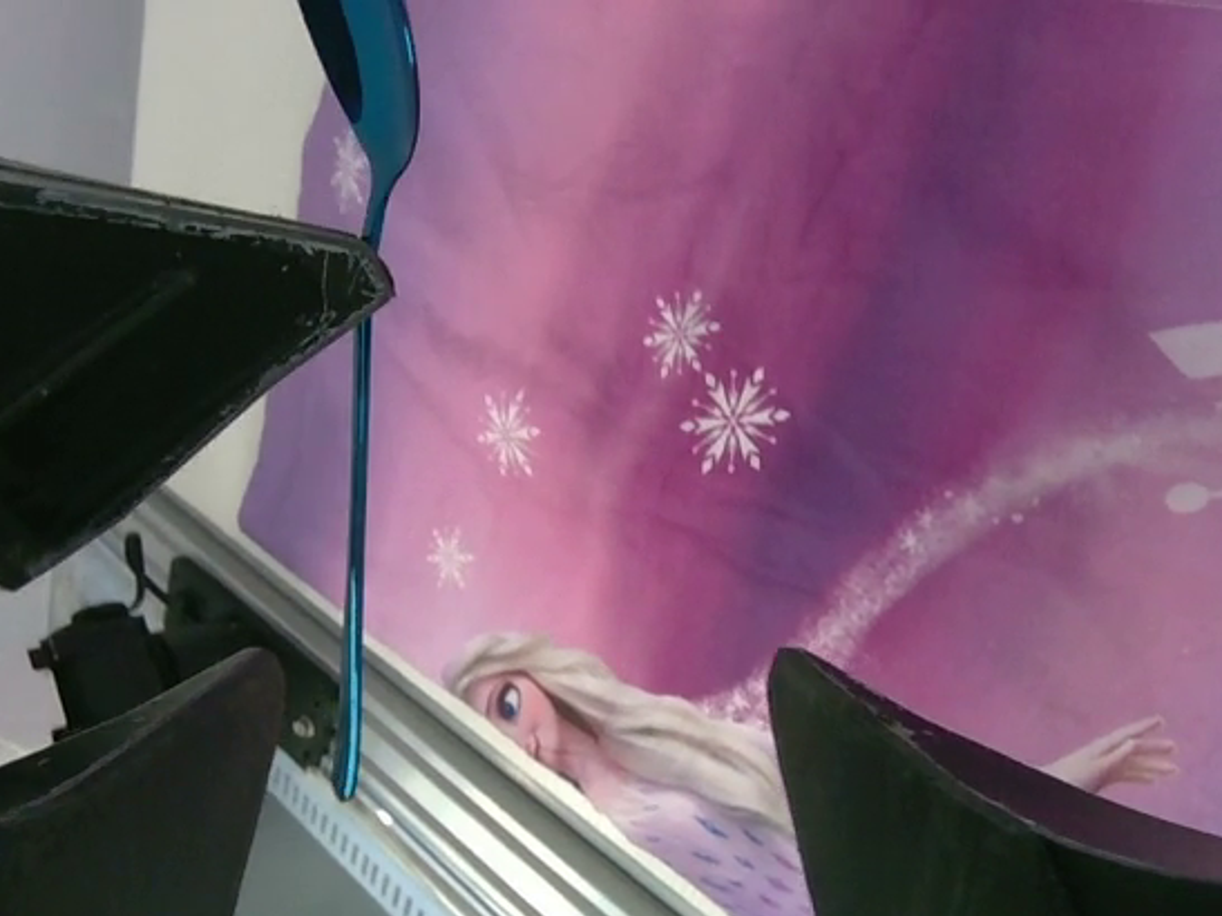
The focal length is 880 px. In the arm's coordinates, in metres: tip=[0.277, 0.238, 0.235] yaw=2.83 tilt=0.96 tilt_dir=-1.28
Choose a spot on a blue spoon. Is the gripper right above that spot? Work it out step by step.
Blue spoon: at (363, 43)
Going straight down, the gripper lands at: (906, 541)
Gap right in the image ≈ -0.029 m
Gap up in the image ≈ 0.104 m
Image right, in the arm's axes = (cos(yaw), sin(yaw)) = (cos(2.83), sin(2.83)) = (-0.952, 0.307)
Image up, in the arm's axes = (-sin(yaw), cos(yaw)) = (-0.307, -0.952)
Move = gap right · image right + gap up · image up = -0.029 · (-0.952, 0.307) + 0.104 · (-0.307, -0.952) = (-0.004, -0.108) m
Goal = tip + move = (0.277, 0.238) + (-0.004, -0.108) = (0.273, 0.130) m
Distance to move = √((-0.004)² + (-0.108)²) = 0.108 m
Lined up (within 0.02 m)? 0.108 ≥ 0.02, so no
